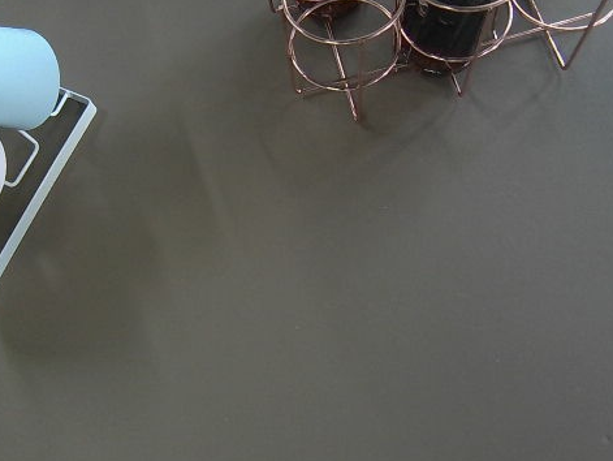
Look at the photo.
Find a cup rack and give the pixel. (33, 214)
